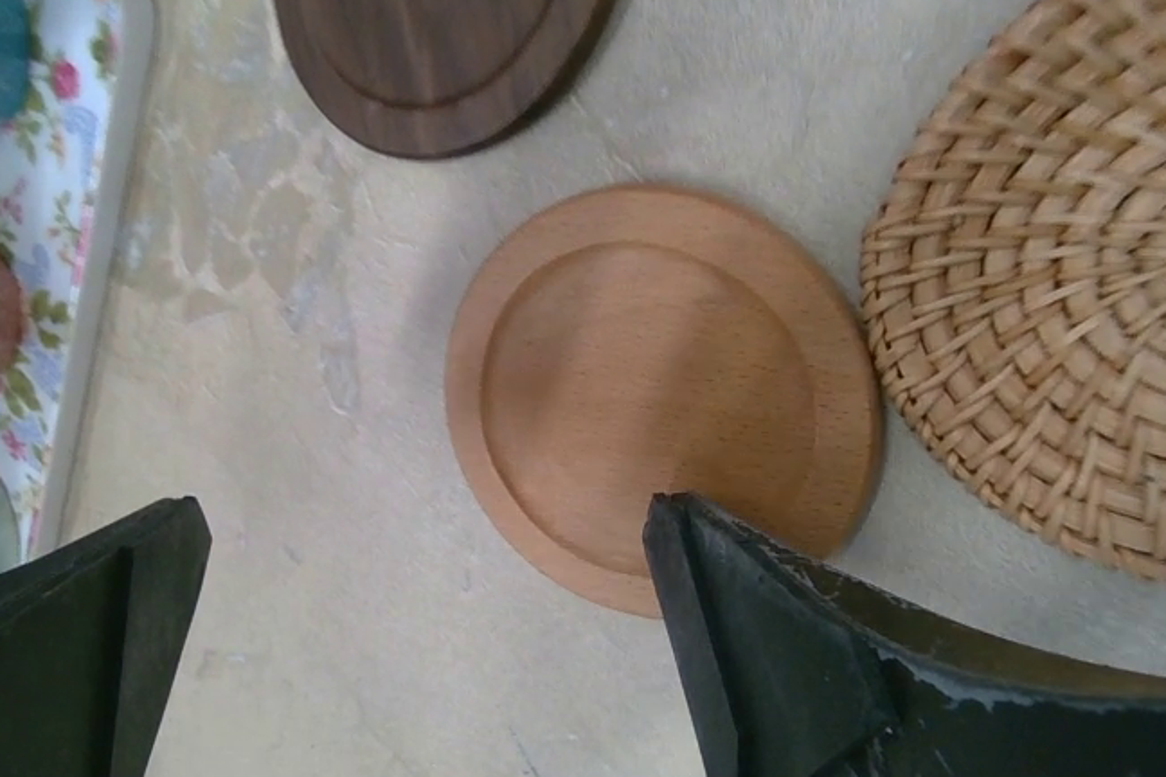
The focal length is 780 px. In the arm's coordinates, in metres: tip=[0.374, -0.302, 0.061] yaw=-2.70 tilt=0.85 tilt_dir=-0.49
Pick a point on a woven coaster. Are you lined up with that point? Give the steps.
Woven coaster: pixel (1066, 285)
Spot straight below the gripper: (517, 468)
Error right in the picture: about 0.095 m
Error up in the picture: about 0.045 m
Picture right, in the arm's axes = (cos(yaw), sin(yaw)) = (cos(-2.70), sin(-2.70)) = (-0.904, -0.427)
Picture up, in the arm's axes = (-sin(yaw), cos(yaw)) = (0.427, -0.904)
Move = error right * picture right + error up * picture up = 0.095 * (-0.904, -0.427) + 0.045 * (0.427, -0.904) = (-0.067, -0.081) m
New position = tip + move = (0.374, -0.302) + (-0.067, -0.081) = (0.307, -0.383) m
Distance to move = sqrt((-0.067)^2 + (-0.081)^2) = 0.105 m
Lined up (within 0.02 m)? 0.105 >= 0.02, so no
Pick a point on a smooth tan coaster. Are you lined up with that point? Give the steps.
Smooth tan coaster: pixel (670, 392)
Spot straight below the gripper: (517, 468)
Error right in the picture: about 0.034 m
Error up in the picture: about 0.021 m
Picture right, in the arm's axes = (cos(yaw), sin(yaw)) = (cos(-2.70), sin(-2.70)) = (-0.904, -0.427)
Picture up, in the arm's axes = (-sin(yaw), cos(yaw)) = (0.427, -0.904)
Move = error right * picture right + error up * picture up = 0.034 * (-0.904, -0.427) + 0.021 * (0.427, -0.904) = (-0.022, -0.034) m
New position = tip + move = (0.374, -0.302) + (-0.022, -0.034) = (0.352, -0.336) m
Distance to move = sqrt((-0.022)^2 + (-0.034)^2) = 0.040 m
Lined up (within 0.02 m)? 0.040 >= 0.02, so no
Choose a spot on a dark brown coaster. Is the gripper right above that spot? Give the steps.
Dark brown coaster: pixel (443, 33)
Spot straight below the gripper: (517, 468)
Error right in the picture: about -0.016 m
Error up in the picture: about 0.094 m
Picture right, in the arm's axes = (cos(yaw), sin(yaw)) = (cos(-2.70), sin(-2.70)) = (-0.904, -0.427)
Picture up, in the arm's axes = (-sin(yaw), cos(yaw)) = (0.427, -0.904)
Move = error right * picture right + error up * picture up = -0.016 * (-0.904, -0.427) + 0.094 * (0.427, -0.904) = (0.055, -0.078) m
New position = tip + move = (0.374, -0.302) + (0.055, -0.078) = (0.429, -0.380) m
Distance to move = sqrt(0.055^2 + (-0.078)^2) = 0.095 m
Lined up (within 0.02 m)? 0.095 >= 0.02, so no
